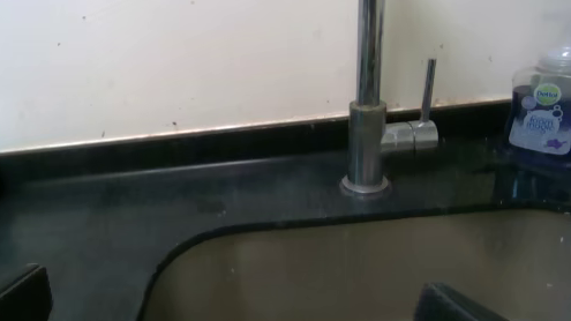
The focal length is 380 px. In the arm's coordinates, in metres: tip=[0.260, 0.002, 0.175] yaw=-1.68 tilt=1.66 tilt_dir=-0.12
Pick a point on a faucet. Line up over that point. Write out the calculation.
Faucet: pixel (376, 139)
Spot straight below the gripper: below the picture
Gap right in the picture ≈ 0.106 m
Gap up in the picture ≈ 0.277 m
Picture right, in the arm's axes = (cos(yaw), sin(yaw)) = (cos(-1.68), sin(-1.68)) = (-0.109, -0.994)
Picture up, in the arm's axes = (-sin(yaw), cos(yaw)) = (0.994, -0.109)
Move = gap right × picture right + gap up × picture up = 0.106 × (-0.109, -0.994) + 0.277 × (0.994, -0.109) = (0.264, -0.136) m
Goal = tip + move = (0.260, 0.002) + (0.264, -0.136) = (0.524, -0.134) m
Length of the move = √(0.264² + (-0.136)²) = 0.297 m
Lined up to begin with (within 0.02 m)? 0.297 ≥ 0.02, so no
